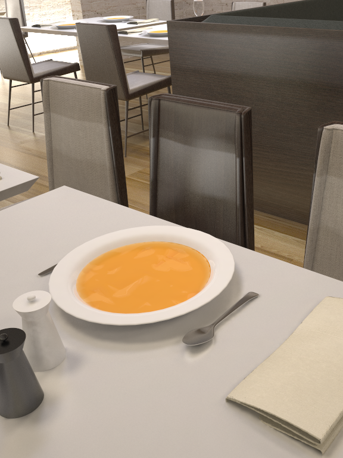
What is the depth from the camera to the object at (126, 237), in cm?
93.8
